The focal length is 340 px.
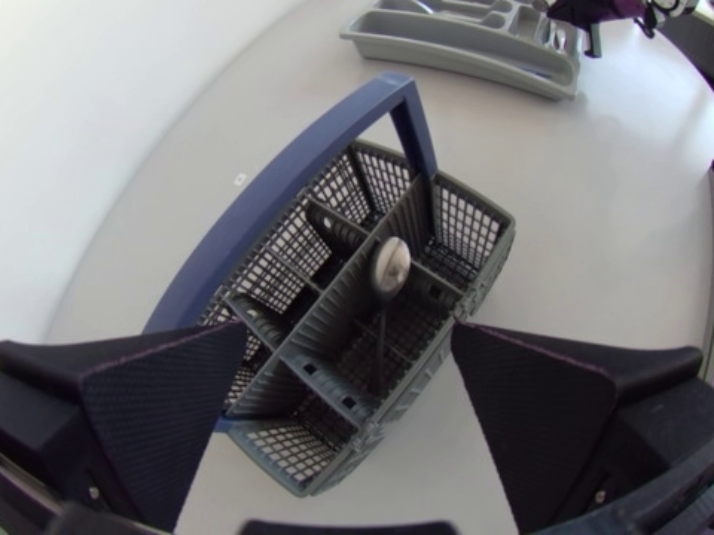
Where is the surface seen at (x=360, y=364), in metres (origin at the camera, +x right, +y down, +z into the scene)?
(0.004, 0.087, 0.294)

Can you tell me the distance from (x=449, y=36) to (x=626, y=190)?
1.114 ft

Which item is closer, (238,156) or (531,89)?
(531,89)

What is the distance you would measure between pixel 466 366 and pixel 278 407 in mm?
196

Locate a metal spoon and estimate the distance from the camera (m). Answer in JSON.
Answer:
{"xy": [391, 266], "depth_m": 0.219}

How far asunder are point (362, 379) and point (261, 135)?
0.367 metres

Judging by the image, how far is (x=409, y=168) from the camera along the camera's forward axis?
0.221 metres

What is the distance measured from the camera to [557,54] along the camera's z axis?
0.339 m

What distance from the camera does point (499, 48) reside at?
15.21 inches

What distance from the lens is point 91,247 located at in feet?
1.588

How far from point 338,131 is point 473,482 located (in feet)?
0.951

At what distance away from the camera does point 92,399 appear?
4.1 centimetres

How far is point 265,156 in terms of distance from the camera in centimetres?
43.6

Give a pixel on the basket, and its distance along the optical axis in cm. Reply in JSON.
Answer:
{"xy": [330, 335], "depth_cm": 25.2}

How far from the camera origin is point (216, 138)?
48.4 centimetres

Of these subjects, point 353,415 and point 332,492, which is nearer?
point 353,415

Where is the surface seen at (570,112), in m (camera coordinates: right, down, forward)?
(0.283, -0.197, 0.344)

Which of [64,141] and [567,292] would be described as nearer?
[567,292]

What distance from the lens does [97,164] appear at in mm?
451
